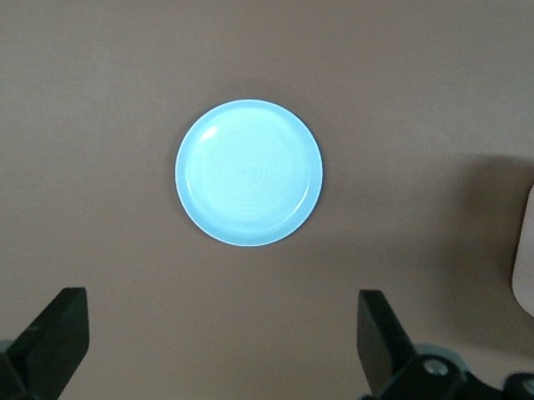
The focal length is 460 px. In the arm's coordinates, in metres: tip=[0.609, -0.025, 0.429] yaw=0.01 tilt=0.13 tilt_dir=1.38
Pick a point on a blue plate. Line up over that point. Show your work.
Blue plate: at (250, 174)
Spot straight below the gripper: (235, 204)
Gap right in the image ≈ 0.019 m
Gap up in the image ≈ 0.038 m
Image right, in the arm's axes = (cos(yaw), sin(yaw)) = (cos(0.01), sin(0.01)) = (1.000, 0.010)
Image up, in the arm's axes = (-sin(yaw), cos(yaw)) = (-0.010, 1.000)
Move = gap right × image right + gap up × image up = 0.019 × (1.000, 0.010) + 0.038 × (-0.010, 1.000) = (0.019, 0.038) m
New position = tip + move = (0.609, -0.025) + (0.019, 0.038) = (0.628, 0.013) m
Distance to move = √(0.019² + 0.038²) = 0.042 m
Lined up before the move (within 0.02 m)? 0.042 ≥ 0.02, so no
